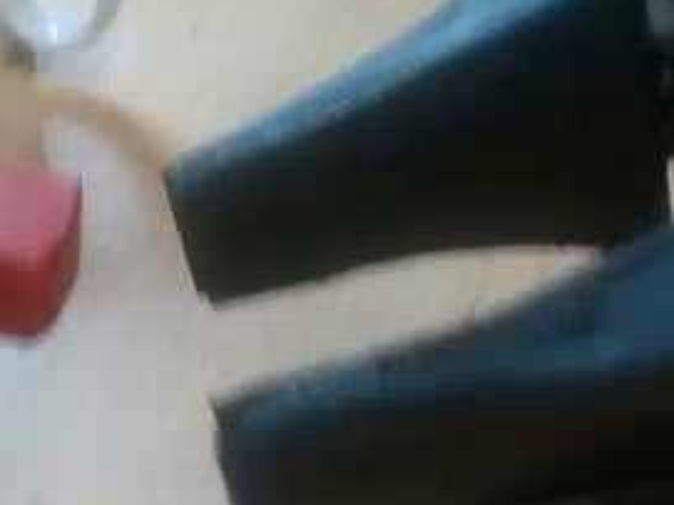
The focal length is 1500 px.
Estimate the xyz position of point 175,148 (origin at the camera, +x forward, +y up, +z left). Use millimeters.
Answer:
(492, 34, 53)

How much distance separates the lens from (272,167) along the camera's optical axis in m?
0.21

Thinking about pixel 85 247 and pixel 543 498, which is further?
pixel 85 247

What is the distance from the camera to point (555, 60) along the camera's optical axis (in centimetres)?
21.5

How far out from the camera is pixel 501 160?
222mm

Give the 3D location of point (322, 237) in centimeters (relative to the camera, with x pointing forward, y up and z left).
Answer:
(22.1, 0.2, 0.2)

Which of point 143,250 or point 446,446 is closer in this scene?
point 446,446

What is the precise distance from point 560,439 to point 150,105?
359 millimetres

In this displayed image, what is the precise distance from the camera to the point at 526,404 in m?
0.17

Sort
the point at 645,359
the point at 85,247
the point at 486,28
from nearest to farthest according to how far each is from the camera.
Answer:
the point at 645,359
the point at 486,28
the point at 85,247

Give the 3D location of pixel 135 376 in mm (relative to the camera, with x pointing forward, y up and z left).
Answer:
(406, -34, 54)

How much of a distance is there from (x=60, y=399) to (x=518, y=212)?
7.90 inches

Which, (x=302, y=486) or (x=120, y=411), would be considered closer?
(x=302, y=486)

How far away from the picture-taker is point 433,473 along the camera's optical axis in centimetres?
17.1

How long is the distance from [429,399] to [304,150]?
0.185ft

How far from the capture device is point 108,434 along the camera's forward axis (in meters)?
0.39

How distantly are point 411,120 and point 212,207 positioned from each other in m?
0.03

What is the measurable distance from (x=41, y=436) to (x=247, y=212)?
188mm

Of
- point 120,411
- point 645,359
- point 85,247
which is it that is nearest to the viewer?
point 645,359

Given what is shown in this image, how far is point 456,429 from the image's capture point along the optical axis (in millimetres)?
169

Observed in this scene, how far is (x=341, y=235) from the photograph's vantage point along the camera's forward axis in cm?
22.2

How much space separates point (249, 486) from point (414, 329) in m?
0.26

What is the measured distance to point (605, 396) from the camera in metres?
0.16
